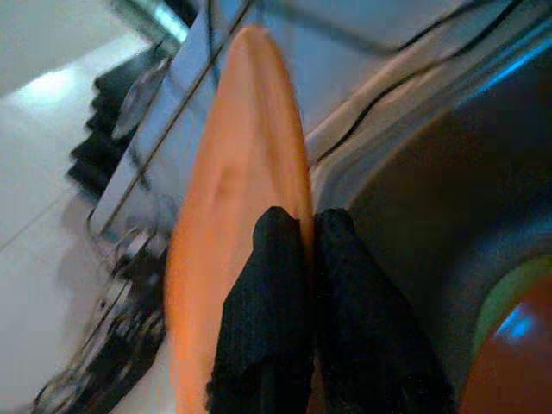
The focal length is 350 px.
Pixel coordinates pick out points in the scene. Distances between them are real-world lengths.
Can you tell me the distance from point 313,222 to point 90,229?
86.2 cm

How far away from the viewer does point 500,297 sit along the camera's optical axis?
0.325m

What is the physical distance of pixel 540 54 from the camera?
0.252 metres

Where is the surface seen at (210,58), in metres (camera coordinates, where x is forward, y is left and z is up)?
(0.415, 0.081, 0.176)

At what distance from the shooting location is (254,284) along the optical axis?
67 mm

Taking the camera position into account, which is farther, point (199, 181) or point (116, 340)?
point (116, 340)

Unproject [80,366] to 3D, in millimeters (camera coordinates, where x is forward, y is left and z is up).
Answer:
(684, 392, -323)

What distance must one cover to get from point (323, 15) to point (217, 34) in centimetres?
11.6

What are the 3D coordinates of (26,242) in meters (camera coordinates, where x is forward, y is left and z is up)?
(0.750, 0.549, -0.084)

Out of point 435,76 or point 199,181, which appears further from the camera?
point 435,76

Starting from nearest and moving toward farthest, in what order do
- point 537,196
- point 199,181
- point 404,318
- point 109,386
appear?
point 404,318 → point 199,181 → point 537,196 → point 109,386

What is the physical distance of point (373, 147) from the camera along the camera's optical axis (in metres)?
0.363

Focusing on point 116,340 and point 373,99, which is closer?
point 373,99

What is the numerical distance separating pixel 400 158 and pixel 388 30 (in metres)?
0.136

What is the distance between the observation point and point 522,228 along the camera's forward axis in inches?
13.10

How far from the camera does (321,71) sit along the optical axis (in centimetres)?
40.8

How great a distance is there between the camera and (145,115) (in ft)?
1.656

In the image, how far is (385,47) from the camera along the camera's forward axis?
0.363 m

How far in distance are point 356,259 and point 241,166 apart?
120 millimetres

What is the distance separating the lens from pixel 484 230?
1.131ft

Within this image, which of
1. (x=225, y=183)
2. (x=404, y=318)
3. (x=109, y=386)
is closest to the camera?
(x=404, y=318)

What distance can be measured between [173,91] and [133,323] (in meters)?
0.394

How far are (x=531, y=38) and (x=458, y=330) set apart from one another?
0.258 m
